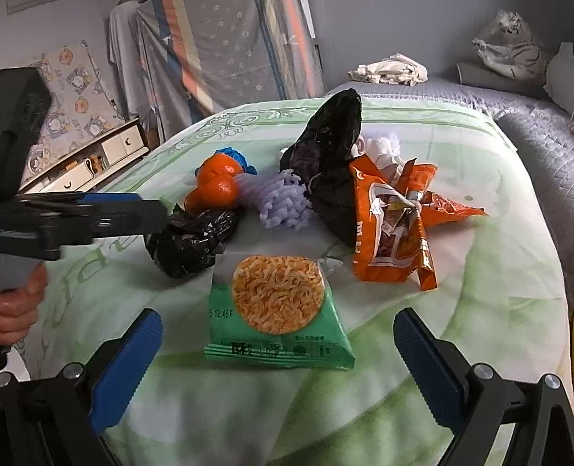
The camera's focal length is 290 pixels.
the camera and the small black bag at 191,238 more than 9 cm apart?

yes

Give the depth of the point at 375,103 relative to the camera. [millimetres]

562 mm from the camera.

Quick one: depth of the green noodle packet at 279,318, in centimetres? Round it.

Maybe 14 cm.

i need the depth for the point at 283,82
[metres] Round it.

It's roughly 1.84 m from the lens.

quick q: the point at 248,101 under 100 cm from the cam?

no

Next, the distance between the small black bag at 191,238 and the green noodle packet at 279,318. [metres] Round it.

Looks like 0.10 m.

